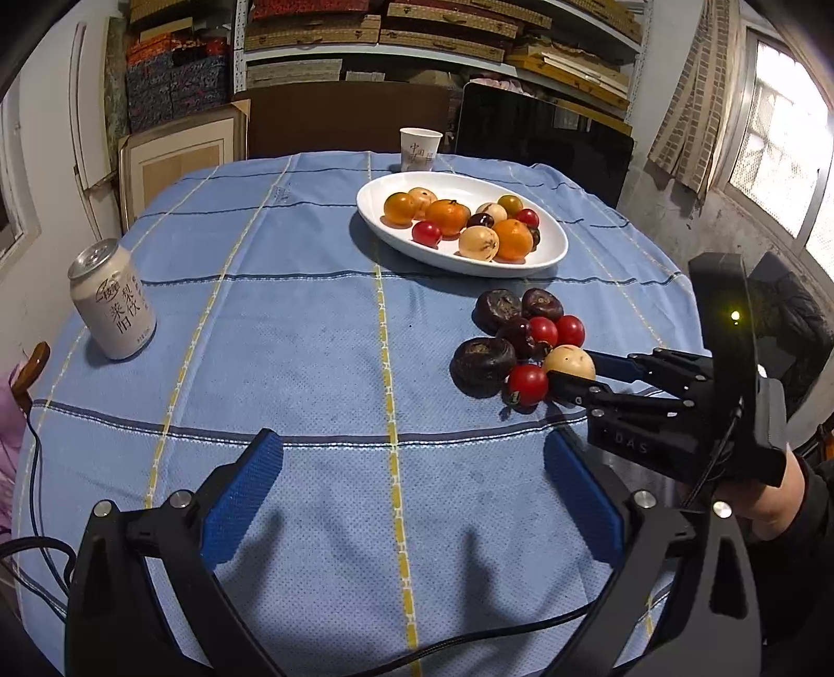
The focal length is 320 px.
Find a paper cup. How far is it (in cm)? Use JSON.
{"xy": [418, 144], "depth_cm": 45.3}
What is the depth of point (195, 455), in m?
0.159
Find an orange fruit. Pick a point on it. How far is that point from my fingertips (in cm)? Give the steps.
Where the fingertips would meet: pixel (411, 426), depth ≈ 13.1 cm
Orange fruit: pixel (401, 208), depth ≈ 33.1 cm
Forward = object depth - fingertip depth = 33.1 - 13.1 = 20.0 cm
Right of the fingertips ≈ -1.2 cm
Down from the fingertips ≈ -18.4 cm
Distance = sqrt(forward^2 + right^2 + down^2) = sqrt(20.0^2 + (-1.2)^2 + (-18.4)^2) = 27.2 cm
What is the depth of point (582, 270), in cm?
36.3
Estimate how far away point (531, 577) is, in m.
0.134
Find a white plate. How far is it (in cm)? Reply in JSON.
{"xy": [470, 191], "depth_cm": 43.5}
